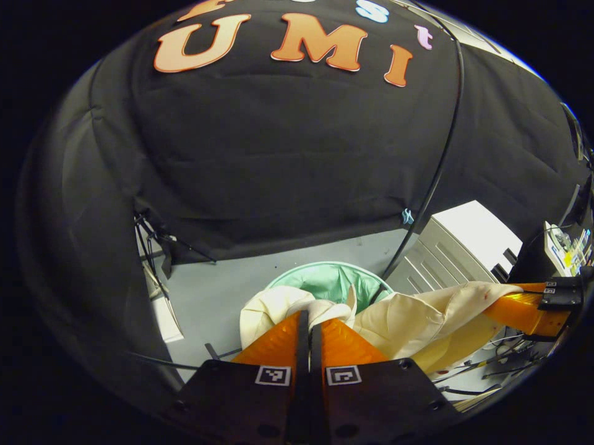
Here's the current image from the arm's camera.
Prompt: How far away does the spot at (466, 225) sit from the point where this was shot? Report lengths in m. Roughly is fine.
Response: 0.55

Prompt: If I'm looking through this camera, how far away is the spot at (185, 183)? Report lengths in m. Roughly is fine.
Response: 0.67

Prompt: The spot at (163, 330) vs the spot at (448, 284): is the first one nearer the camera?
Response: no

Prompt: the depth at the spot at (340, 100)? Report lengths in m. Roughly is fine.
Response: 0.56

